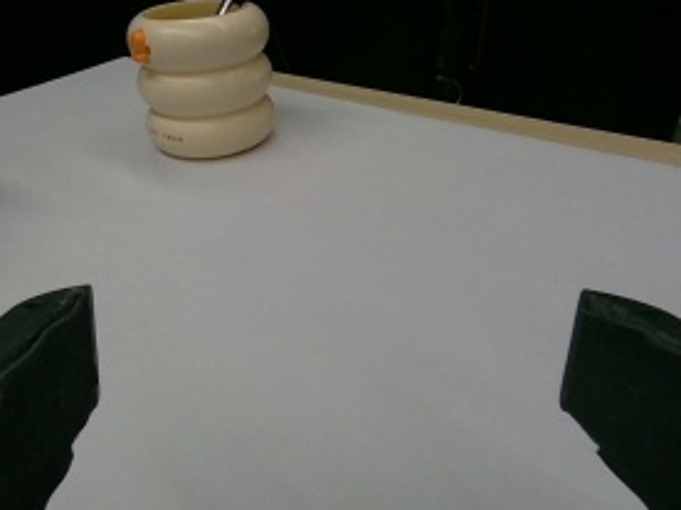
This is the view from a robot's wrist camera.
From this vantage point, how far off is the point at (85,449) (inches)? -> Approximately 7.5 inches.
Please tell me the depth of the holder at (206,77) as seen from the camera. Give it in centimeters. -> About 36.5 centimeters.
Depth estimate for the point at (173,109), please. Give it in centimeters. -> I'd estimate 37.5 centimeters.
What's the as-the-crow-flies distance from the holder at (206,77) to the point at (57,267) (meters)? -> Straight line: 0.165 meters.
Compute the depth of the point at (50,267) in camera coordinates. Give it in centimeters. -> I'd estimate 28.8 centimeters.
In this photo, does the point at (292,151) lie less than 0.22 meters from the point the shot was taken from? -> no
